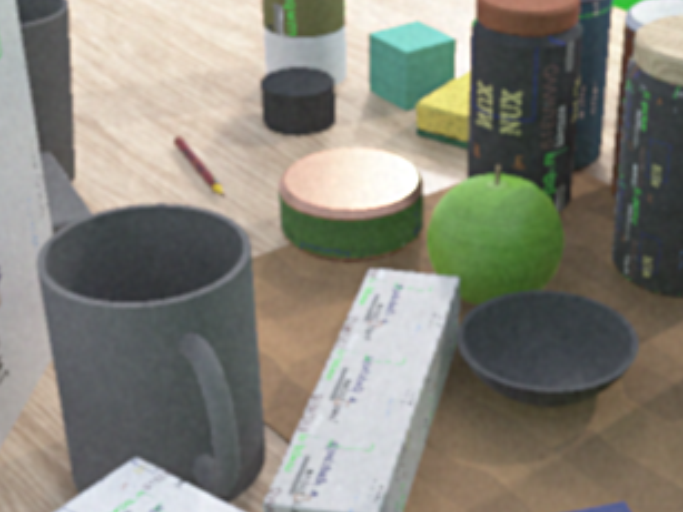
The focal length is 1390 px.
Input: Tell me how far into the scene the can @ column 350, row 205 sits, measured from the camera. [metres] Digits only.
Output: 0.796
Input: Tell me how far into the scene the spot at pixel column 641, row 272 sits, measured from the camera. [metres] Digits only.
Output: 0.763
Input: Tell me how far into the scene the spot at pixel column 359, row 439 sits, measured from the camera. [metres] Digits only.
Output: 0.602
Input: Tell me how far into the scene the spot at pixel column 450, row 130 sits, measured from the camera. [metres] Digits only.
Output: 0.939
